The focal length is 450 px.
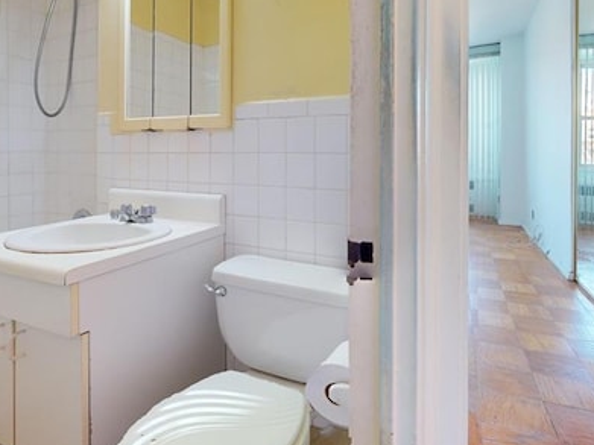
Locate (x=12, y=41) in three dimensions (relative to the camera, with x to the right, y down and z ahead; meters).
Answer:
(-1.35, -0.86, 2.23)

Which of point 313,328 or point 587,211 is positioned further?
point 587,211

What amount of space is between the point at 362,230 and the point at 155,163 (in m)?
1.55

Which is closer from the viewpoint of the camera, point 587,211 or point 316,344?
point 316,344

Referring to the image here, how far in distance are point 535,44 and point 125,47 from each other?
13.8 ft

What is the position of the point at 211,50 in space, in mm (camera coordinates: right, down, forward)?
(-305, -618, 1664)

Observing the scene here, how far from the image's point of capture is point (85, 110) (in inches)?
85.1

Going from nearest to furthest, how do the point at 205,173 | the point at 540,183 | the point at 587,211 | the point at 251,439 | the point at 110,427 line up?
the point at 251,439
the point at 110,427
the point at 205,173
the point at 587,211
the point at 540,183

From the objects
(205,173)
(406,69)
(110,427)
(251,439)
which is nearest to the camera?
(406,69)

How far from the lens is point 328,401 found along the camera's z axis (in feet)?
2.44

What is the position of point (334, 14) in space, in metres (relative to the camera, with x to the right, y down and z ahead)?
(0.12, -0.64, 1.41)

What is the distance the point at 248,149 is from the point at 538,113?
3.70 metres

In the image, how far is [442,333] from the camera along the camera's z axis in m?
0.44

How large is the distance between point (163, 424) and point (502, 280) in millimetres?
2745

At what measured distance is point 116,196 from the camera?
1.89 meters

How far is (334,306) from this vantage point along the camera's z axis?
3.93 feet

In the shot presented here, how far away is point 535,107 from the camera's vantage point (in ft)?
14.5

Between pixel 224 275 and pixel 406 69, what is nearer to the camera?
pixel 406 69

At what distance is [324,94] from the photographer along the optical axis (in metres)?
1.45

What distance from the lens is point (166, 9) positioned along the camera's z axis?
1806mm

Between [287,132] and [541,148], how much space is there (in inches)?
136

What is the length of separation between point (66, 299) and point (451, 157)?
40.0 inches

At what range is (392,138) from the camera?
41 centimetres
